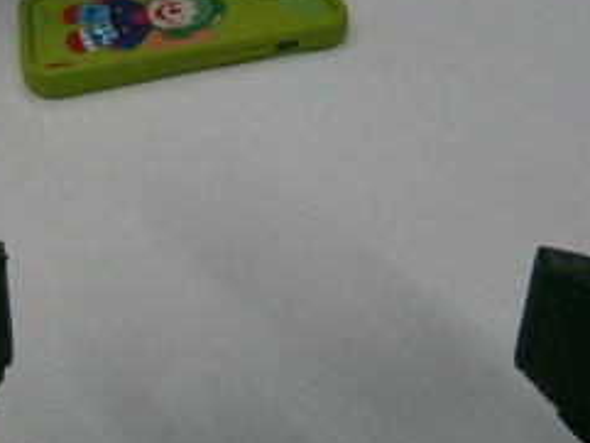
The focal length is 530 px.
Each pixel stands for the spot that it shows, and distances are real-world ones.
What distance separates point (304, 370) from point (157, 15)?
0.590 ft

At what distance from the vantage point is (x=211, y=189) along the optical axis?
0.641 feet

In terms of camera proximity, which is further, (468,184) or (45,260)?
(468,184)

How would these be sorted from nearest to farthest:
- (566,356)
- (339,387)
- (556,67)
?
1. (566,356)
2. (339,387)
3. (556,67)

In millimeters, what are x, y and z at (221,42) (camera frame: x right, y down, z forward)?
(-33, -80, 234)

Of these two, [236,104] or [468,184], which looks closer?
[468,184]

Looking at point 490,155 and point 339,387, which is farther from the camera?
point 490,155

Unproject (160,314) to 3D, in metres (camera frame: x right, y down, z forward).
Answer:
(-0.042, 0.029, 0.162)

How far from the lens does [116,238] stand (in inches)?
7.02

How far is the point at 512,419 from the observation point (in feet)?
0.500

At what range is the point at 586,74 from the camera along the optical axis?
252 millimetres

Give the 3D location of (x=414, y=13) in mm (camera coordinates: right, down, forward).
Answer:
(58, -104, 277)

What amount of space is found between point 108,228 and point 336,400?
0.095 m

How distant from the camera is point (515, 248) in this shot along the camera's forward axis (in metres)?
0.189

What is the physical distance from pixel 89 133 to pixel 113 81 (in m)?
0.030

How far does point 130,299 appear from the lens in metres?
0.164

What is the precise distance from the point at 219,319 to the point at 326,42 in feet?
0.488

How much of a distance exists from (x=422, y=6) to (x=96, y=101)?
0.171m

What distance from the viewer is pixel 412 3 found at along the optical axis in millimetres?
283

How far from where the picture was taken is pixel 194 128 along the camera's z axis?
8.47 inches

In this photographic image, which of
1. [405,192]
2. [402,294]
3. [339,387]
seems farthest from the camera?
[405,192]

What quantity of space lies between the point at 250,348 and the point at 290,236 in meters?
0.044

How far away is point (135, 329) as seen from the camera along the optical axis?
0.158 meters
